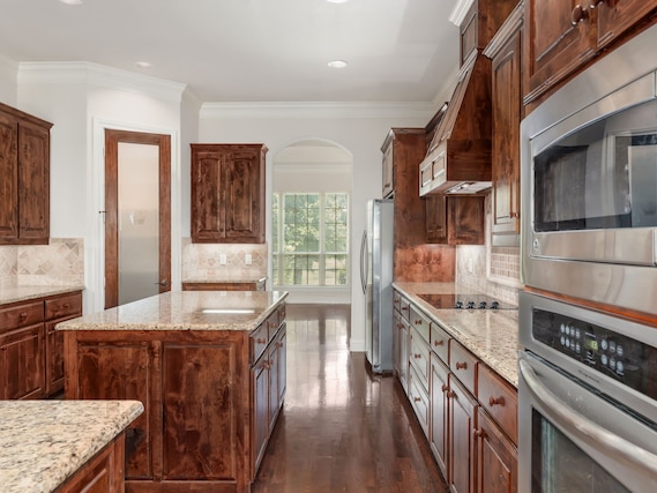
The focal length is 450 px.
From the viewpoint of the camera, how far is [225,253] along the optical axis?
548cm

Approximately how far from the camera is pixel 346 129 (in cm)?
553

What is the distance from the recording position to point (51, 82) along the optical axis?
4.37 meters

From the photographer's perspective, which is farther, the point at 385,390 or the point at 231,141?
the point at 231,141

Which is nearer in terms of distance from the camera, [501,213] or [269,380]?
[501,213]

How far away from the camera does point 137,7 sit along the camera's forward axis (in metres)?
3.28

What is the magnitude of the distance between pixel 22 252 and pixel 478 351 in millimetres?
4394

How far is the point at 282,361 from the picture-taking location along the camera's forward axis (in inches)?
133

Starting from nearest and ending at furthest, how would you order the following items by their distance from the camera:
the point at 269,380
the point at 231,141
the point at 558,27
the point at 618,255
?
the point at 618,255 < the point at 558,27 < the point at 269,380 < the point at 231,141

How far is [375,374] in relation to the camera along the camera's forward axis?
4.58m

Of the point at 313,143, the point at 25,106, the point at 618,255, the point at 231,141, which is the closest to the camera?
the point at 618,255

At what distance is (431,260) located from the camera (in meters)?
4.55

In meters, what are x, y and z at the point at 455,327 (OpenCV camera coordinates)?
(0.62, 0.40, 2.20)

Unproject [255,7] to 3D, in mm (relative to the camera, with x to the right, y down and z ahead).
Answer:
(-520, -1714, 3253)

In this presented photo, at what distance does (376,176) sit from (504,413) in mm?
4248

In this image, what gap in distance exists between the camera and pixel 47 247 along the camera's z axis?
4390mm

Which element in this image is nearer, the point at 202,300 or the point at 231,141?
the point at 202,300

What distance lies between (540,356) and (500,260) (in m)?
2.45

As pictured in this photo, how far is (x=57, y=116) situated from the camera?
438cm

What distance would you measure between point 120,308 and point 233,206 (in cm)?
265

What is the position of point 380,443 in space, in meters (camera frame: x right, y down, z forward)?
(0.35, 1.32, 3.02)

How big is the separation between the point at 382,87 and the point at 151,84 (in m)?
2.42

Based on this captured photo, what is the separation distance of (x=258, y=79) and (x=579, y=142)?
428 cm
